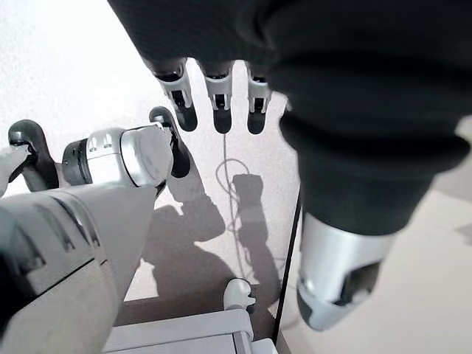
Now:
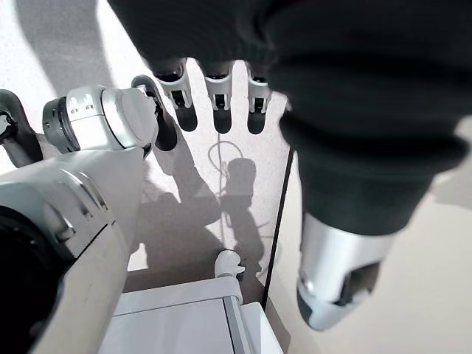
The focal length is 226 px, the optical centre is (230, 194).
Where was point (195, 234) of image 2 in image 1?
[205, 261]
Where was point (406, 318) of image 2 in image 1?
out of view
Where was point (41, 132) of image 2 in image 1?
[60, 163]
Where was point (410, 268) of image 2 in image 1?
[441, 313]
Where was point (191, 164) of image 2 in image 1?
[201, 187]
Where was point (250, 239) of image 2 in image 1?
[261, 267]
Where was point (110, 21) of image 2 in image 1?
[130, 58]
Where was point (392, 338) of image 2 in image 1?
out of view
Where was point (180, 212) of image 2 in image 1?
[189, 238]
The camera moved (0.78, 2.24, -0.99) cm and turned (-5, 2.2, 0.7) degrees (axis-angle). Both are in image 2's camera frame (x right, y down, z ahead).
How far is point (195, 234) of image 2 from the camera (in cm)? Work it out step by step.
In image 1: (205, 261)
Lens distortion: small
Without the rotation = (205, 261) rotated by (5, -2.2, -0.7) degrees = (197, 241)
Parallax in y = 241 − 234 = 7 px, too small to triangulate
Depth ≈ 85.4 cm
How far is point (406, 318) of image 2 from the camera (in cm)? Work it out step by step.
In image 1: out of view, so can't triangulate
Depth ≈ 40.3 cm
